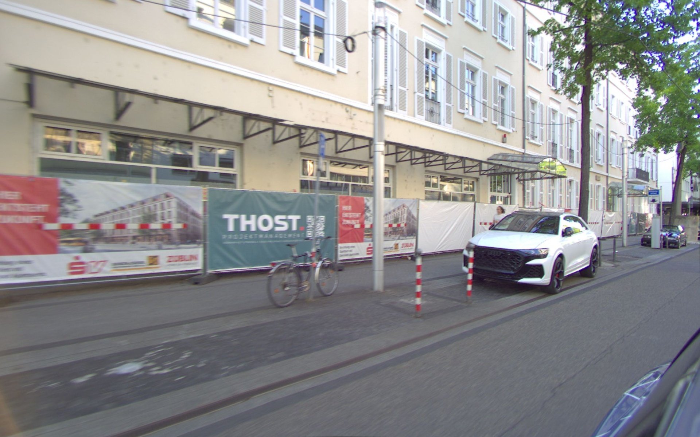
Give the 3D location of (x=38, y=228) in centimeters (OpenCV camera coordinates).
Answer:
(-518, 24, 611)

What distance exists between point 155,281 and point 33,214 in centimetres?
235

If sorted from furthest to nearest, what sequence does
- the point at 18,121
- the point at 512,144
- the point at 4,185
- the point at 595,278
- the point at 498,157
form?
the point at 512,144 > the point at 498,157 > the point at 595,278 > the point at 18,121 > the point at 4,185

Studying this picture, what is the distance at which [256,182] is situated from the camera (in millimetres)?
9197

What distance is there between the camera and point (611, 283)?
8.58 m

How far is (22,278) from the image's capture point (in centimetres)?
594

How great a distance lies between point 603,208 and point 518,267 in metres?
26.2

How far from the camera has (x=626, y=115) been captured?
31.8 meters

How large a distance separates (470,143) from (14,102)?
47.8ft

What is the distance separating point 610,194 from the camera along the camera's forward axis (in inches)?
1126

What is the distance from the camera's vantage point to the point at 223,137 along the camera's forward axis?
865cm

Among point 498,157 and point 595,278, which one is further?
point 498,157

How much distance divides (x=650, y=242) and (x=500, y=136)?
12.1m

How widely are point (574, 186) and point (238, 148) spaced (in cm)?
2348

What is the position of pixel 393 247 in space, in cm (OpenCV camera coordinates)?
(152, 101, 1143)

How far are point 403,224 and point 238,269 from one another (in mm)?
5611

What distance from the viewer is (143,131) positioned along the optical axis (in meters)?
7.70

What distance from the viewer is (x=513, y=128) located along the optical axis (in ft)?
58.8

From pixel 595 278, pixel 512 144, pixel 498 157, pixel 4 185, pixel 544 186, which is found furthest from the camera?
pixel 544 186

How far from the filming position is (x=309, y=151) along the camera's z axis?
10.1 metres

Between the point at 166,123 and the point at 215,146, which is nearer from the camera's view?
the point at 166,123

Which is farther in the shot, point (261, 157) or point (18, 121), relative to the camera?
point (261, 157)

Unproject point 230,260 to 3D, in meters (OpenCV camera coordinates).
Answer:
(-2.58, 0.99, 8.11)
